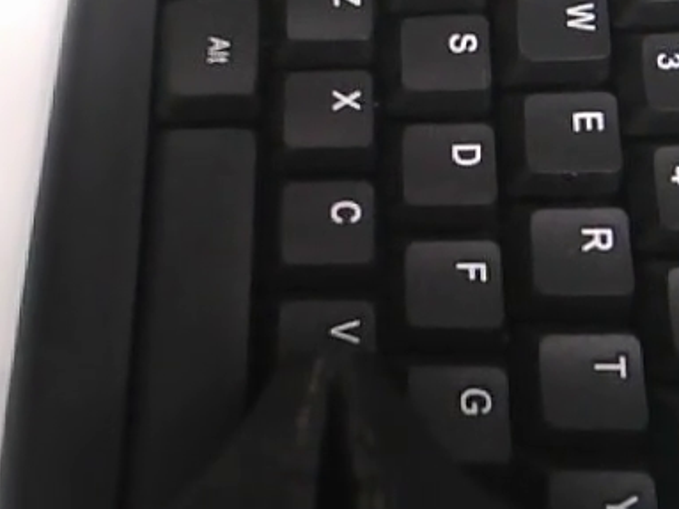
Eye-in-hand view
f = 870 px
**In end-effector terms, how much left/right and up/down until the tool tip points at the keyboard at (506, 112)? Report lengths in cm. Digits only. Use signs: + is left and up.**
-2.8, 4.1

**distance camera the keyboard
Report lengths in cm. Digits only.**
14.0

